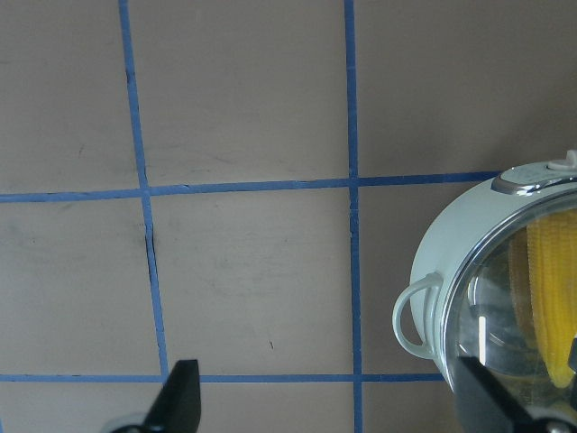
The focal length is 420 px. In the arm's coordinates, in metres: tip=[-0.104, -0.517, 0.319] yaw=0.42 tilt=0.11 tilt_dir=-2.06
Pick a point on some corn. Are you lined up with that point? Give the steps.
Corn: pixel (552, 234)
Going straight down, the gripper lands at: (325, 220)
Error right in the image ≈ 0.202 m
Error up in the image ≈ 0.003 m
Image right, in the arm's axes = (cos(yaw), sin(yaw)) = (cos(0.42), sin(0.42)) = (0.913, 0.408)
Image up, in the arm's axes = (-sin(yaw), cos(yaw)) = (-0.408, 0.913)
Move = error right * image right + error up * image up = 0.202 * (0.913, 0.408) + 0.003 * (-0.408, 0.913) = (0.183, 0.085) m
Target = tip + move = (-0.104, -0.517) + (0.183, 0.085) = (0.079, -0.432) m
Length of the move = sqrt(0.183^2 + 0.085^2) = 0.202 m
Lined up (within 0.02 m)? 0.202 >= 0.02, so no
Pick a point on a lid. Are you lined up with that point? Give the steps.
Lid: pixel (509, 315)
Going straight down, the gripper lands at: (325, 220)
Error right in the image ≈ 0.193 m
Error up in the image ≈ -0.093 m
Image right, in the arm's axes = (cos(yaw), sin(yaw)) = (cos(0.42), sin(0.42)) = (0.913, 0.408)
Image up, in the arm's axes = (-sin(yaw), cos(yaw)) = (-0.408, 0.913)
Move = error right * image right + error up * image up = 0.193 * (0.913, 0.408) + (-0.093) * (-0.408, 0.913) = (0.214, -0.006) m
Target = tip + move = (-0.104, -0.517) + (0.214, -0.006) = (0.110, -0.523) m
Length of the move = sqrt(0.214^2 + (-0.006)^2) = 0.214 m
Lined up (within 0.02 m)? 0.214 >= 0.02, so no
